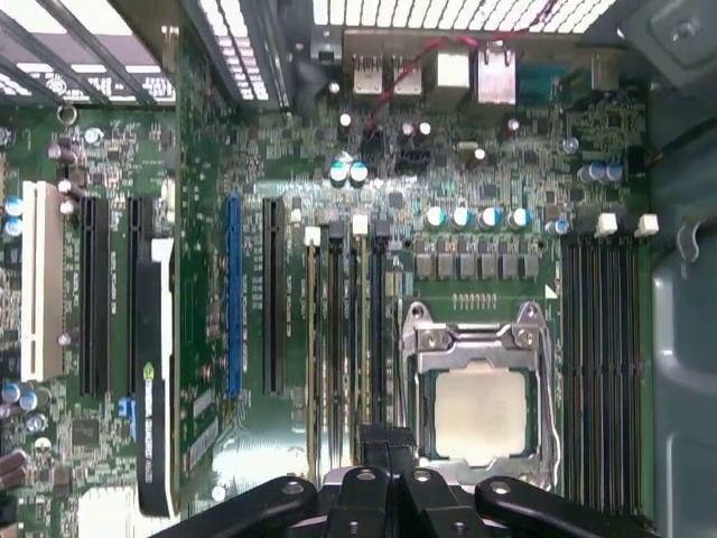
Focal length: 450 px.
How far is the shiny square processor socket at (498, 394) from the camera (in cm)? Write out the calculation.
Physical size ~ 7.3 cm
Edge pixels: (401, 394), (553, 394)
Apparent size = 553 - 401 = 152 px
Depth = focal length * physical size / apparent size = 450 * 7.3 / 152 = 21.6 cm
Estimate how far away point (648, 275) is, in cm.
22.0
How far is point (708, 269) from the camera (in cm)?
19.3
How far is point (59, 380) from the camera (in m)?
0.20
